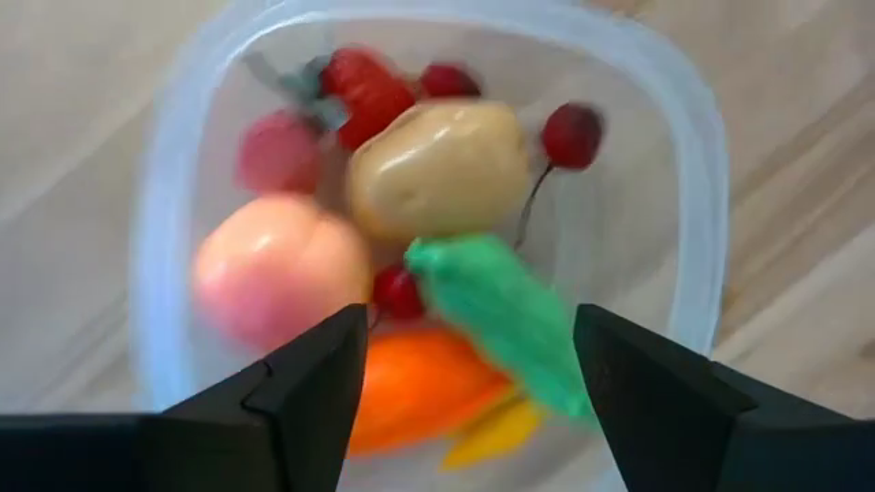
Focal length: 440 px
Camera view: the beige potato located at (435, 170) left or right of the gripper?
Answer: left
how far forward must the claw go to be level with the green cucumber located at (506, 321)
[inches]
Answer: 0.9 inches
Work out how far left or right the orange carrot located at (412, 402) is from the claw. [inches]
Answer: left: 0.8 inches
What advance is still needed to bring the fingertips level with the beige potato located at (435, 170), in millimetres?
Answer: 36 millimetres
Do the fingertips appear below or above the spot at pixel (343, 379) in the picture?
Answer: above
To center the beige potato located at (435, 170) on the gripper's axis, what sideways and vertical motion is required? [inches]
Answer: left: 0.5 inches, up: 1.3 inches
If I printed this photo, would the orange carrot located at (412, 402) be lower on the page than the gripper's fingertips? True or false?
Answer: true
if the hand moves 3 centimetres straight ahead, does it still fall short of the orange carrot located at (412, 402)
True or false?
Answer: false
